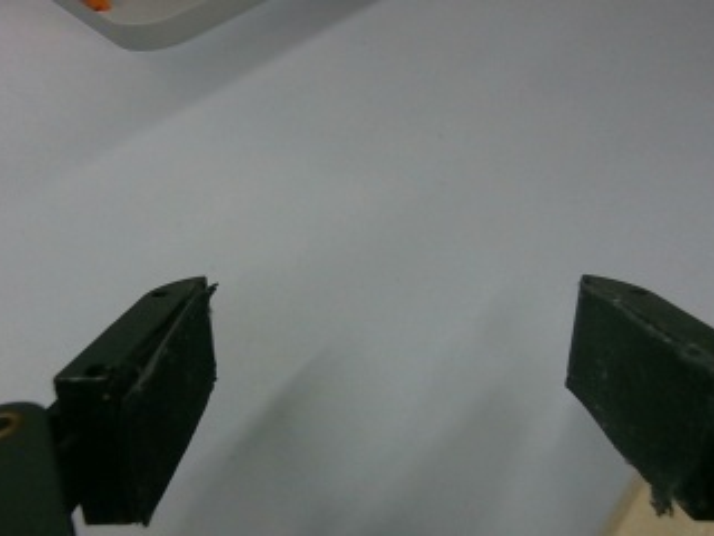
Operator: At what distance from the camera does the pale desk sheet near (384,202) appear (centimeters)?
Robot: 16.1
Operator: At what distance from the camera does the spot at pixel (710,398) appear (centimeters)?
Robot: 6.1
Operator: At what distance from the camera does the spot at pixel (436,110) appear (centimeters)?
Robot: 18.8
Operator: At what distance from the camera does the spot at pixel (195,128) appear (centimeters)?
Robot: 18.6
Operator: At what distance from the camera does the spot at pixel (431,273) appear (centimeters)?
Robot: 14.3
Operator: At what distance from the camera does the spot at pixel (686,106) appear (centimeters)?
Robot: 18.6
